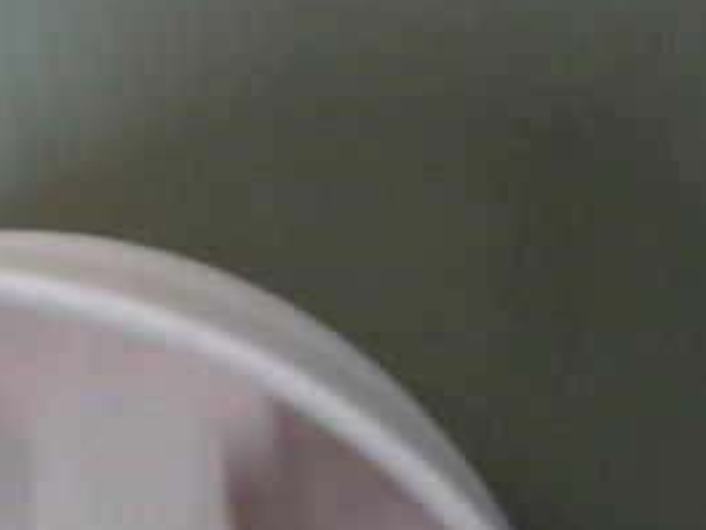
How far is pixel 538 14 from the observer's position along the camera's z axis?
0.470ft

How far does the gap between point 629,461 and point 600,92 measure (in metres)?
0.05

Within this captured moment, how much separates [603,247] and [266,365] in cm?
4.6

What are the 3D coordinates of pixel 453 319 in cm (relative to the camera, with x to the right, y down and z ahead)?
(1.2, 0.7, 15.6)

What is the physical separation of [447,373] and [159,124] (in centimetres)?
4.8

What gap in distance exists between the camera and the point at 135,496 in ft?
0.53

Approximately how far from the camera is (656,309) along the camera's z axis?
0.15 meters

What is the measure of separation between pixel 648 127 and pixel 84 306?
6.8 cm

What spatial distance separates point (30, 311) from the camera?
0.15m

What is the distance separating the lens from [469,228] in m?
0.15

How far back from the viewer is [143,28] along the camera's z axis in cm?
14.6

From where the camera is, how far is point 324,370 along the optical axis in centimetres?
13.8

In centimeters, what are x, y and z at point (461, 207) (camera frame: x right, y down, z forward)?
(1.3, -0.7, 15.1)

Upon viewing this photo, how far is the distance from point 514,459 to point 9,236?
0.07 meters

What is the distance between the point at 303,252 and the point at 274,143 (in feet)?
0.05

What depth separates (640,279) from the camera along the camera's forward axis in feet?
0.50

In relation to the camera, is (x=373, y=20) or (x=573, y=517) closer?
(x=373, y=20)

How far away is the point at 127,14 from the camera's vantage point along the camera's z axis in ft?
0.48

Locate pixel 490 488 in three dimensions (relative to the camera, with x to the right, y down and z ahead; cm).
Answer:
(1.8, 2.9, 16.4)
